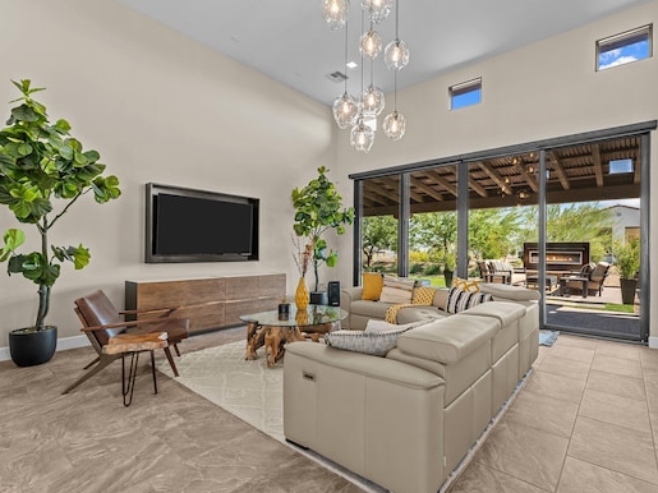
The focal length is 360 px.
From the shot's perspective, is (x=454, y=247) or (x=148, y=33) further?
(x=454, y=247)

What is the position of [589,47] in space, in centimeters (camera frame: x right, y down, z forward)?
(358, -272, 469)

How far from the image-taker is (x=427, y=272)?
6.56 meters

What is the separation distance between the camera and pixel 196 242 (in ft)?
17.8

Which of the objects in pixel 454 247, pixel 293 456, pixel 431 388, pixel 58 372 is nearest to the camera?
pixel 431 388

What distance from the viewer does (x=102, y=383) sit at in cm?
322

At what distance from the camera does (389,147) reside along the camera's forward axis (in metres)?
6.97

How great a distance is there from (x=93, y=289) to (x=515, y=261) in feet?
19.3

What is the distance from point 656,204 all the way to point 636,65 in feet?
5.94

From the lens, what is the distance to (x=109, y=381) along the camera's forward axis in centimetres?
327

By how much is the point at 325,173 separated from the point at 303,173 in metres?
0.57

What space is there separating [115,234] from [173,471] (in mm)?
3663

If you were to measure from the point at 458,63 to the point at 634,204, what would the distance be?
3.39 m

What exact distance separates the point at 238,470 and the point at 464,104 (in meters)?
6.13

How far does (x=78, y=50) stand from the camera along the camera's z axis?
452cm

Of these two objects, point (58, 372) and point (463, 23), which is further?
point (463, 23)

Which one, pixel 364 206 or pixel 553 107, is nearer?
pixel 553 107

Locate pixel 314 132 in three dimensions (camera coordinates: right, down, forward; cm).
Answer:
(-26, -233, 737)

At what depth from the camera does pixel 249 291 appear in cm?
550

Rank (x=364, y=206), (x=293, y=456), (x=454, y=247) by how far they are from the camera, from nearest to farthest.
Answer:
(x=293, y=456) < (x=454, y=247) < (x=364, y=206)

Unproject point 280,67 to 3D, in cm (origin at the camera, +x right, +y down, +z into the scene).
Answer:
(-80, -304, 617)

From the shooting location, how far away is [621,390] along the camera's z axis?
2855 millimetres

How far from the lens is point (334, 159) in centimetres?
787
